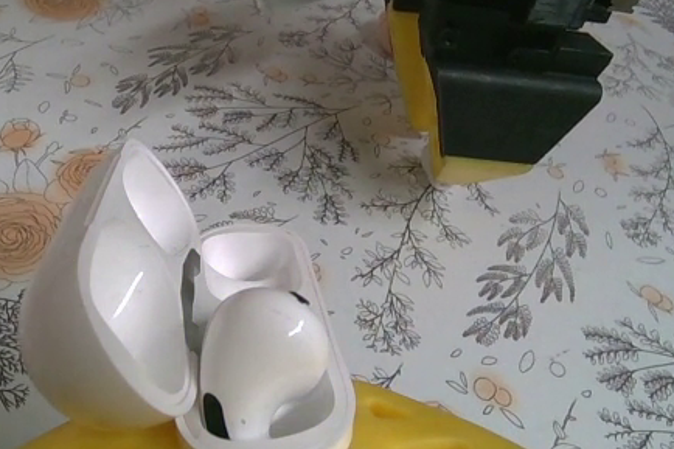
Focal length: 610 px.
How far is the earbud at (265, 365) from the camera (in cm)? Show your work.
True size ≈ 1.4 cm
Endpoints: (201, 360), (324, 370)
Size in pixels = sqrt((324 - 201)^2 + (370 - 360)^2) = 123 px
Depth = focal length * true size / size in pixels = 610 * 1.4 / 123 = 6.9 cm
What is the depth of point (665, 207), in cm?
29.5
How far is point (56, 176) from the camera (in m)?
0.24
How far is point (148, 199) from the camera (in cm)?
9.9
